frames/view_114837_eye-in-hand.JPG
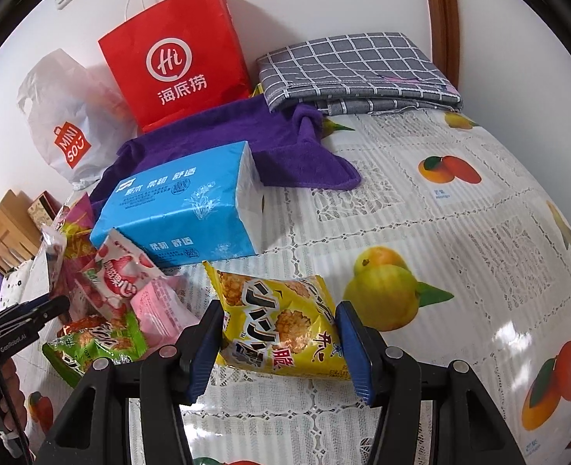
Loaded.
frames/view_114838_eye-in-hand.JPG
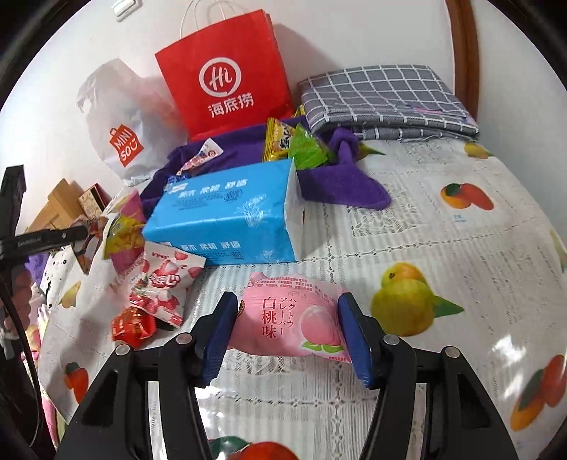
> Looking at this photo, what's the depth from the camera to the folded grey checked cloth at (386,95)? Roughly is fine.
approx. 33 cm
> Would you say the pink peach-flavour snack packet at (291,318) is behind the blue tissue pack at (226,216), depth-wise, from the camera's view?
no
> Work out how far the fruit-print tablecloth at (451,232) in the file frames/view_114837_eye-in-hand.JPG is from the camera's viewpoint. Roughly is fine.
approx. 16 cm
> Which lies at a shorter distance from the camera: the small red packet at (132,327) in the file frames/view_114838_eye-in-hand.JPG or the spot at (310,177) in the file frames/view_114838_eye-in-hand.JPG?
the small red packet at (132,327) in the file frames/view_114838_eye-in-hand.JPG
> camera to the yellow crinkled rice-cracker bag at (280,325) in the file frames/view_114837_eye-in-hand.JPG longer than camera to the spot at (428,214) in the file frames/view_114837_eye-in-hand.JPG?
no
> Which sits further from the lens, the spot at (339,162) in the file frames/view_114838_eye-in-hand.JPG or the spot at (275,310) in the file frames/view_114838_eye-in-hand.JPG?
the spot at (339,162) in the file frames/view_114838_eye-in-hand.JPG
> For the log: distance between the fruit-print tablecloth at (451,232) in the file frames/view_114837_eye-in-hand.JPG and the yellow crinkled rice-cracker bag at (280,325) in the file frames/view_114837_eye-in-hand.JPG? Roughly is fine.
approx. 16 cm
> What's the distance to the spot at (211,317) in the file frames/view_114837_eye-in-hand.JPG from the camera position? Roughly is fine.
approx. 9 cm
